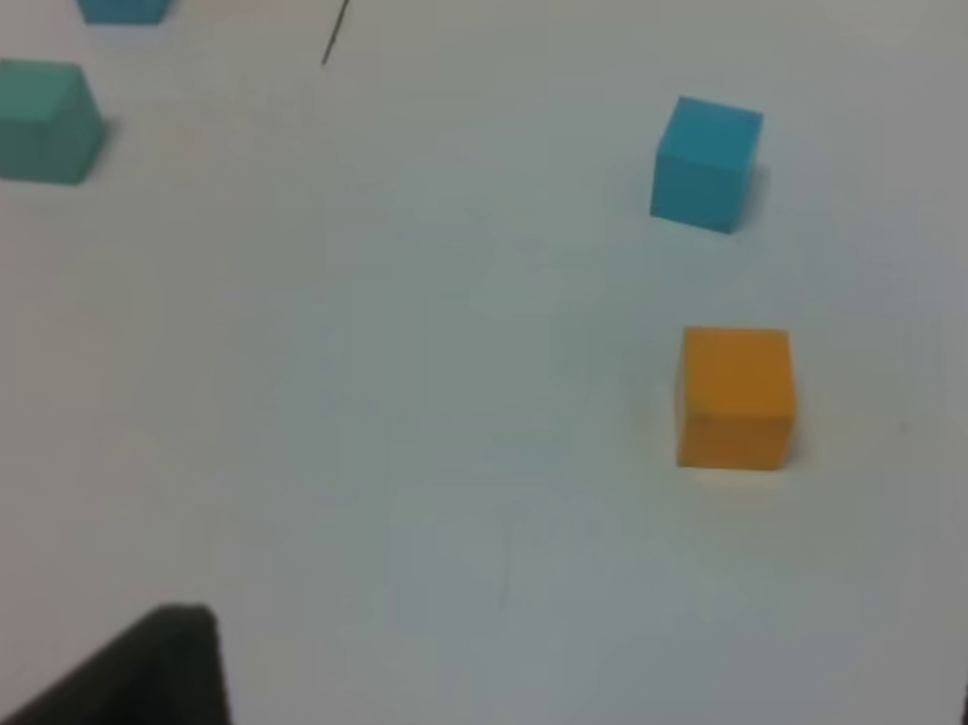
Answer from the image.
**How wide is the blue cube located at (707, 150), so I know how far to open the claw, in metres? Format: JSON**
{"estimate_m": 0.041}

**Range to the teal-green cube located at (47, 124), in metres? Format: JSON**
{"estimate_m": 0.484}

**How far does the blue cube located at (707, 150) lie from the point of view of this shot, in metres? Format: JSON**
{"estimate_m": 0.471}

